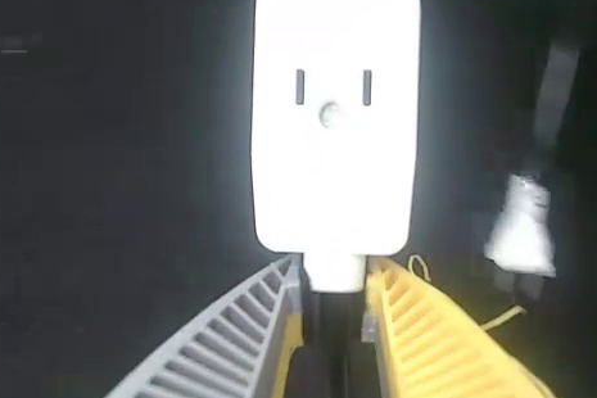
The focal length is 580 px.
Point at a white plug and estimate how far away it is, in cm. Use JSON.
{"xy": [335, 40], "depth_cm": 11.3}
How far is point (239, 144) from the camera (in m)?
0.27
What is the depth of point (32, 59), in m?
0.27
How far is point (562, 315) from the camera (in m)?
0.26
